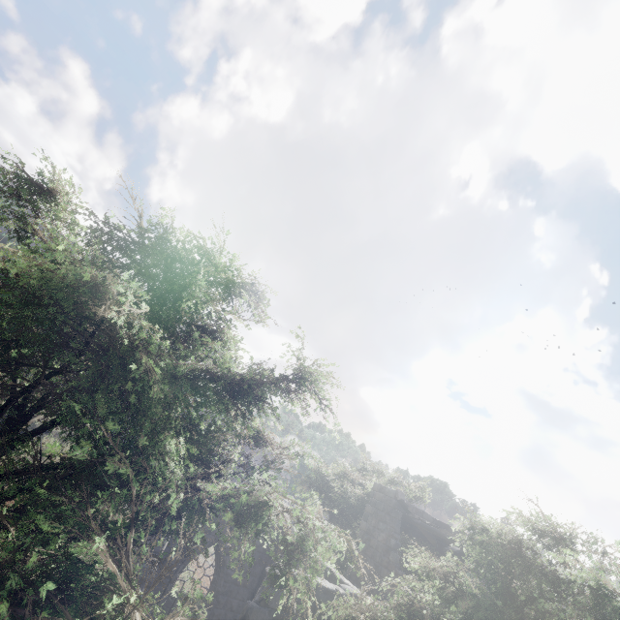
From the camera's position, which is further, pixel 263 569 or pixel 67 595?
pixel 263 569

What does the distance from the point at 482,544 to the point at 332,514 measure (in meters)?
17.7

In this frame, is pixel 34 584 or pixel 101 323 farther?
pixel 101 323

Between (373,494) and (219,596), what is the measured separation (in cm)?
893

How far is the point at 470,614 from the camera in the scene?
468 cm

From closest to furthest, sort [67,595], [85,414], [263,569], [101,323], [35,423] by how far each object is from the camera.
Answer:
[67,595] → [101,323] → [85,414] → [263,569] → [35,423]

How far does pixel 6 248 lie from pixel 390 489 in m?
18.6

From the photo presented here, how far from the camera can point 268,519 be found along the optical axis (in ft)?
13.7

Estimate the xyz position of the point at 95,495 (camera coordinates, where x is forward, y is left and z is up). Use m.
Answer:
(3.56, 2.46, -2.13)

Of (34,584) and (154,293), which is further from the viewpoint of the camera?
(154,293)

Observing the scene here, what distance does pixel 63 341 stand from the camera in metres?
3.22

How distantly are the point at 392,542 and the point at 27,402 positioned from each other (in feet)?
54.6

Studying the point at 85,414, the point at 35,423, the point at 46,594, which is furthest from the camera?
the point at 35,423

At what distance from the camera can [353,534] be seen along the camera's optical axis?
68.2 ft

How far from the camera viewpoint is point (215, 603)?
1204cm

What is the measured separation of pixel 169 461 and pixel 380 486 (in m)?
16.3

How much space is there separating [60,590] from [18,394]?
9.37ft

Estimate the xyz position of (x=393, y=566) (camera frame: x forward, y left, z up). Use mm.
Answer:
(14453, -3907, -11946)

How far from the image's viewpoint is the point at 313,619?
380 cm

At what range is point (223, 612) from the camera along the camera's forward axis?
12133 millimetres

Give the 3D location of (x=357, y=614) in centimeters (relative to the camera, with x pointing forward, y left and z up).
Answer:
(584, -90, -574)

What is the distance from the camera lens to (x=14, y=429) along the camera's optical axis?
4.41m

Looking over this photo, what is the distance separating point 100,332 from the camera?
3.21 meters
